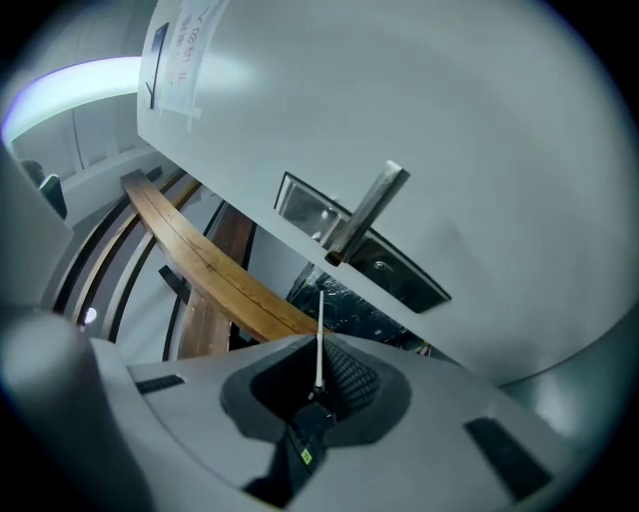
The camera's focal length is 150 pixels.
I want to know how far point <186, 195> is from the camera. Tell me briefly. The camera's distance to point <186, 195> comes out to 661 millimeters.
In this photo, does point <284, 199> lie less than 400 millimeters from the point the shot was taken from? Answer yes or no. Yes.
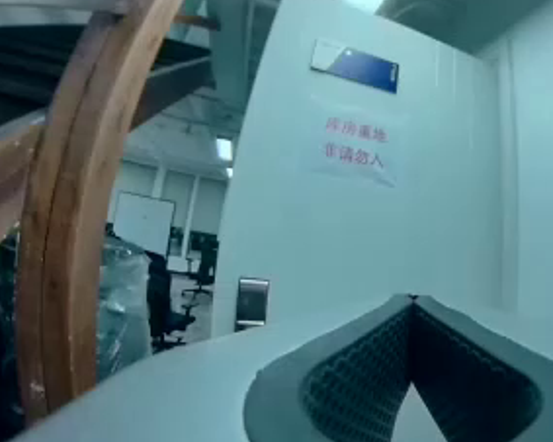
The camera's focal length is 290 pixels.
I want to know how far point <370, 2> is from the camera. Tell me briefly. The camera's distance to point <370, 2> comes out to 955 millimeters.
In this photo, does point <231, 239> lie less than 1000 millimeters from the point the shot was taken from? Answer yes or no. Yes.
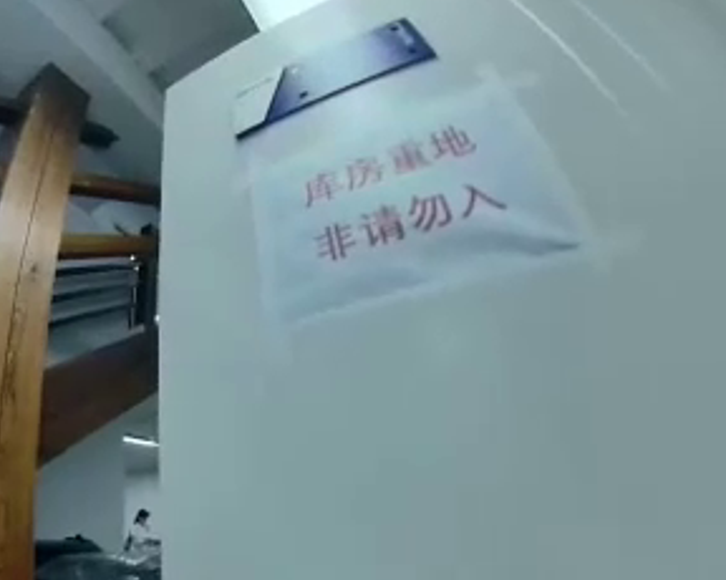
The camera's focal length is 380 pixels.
I want to know how far point <144, 129> is from the camera. Tell me briefly. The camera's distance to point <144, 129> comes out to 1027 millimeters.
In this photo, does point <336, 508> lie less than 200 millimeters from the point the shot was taken from? Answer yes or no. No.
